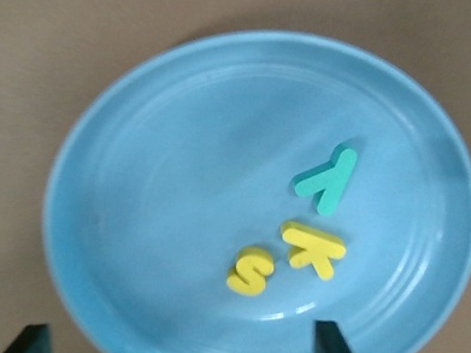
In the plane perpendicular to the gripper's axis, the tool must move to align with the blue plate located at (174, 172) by 0.01 m to the left and 0.05 m up.
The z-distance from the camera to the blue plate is 0.22 m.
